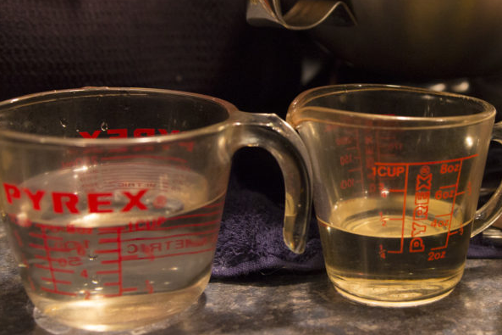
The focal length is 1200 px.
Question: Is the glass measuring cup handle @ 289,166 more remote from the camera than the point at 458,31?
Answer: Nope.

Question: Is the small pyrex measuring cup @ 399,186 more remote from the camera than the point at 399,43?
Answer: Nope.

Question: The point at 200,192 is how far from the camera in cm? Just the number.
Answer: 50.9

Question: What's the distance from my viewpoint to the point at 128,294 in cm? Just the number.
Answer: 50.0

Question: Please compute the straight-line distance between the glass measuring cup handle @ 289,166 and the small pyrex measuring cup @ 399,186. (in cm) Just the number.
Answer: 4.9

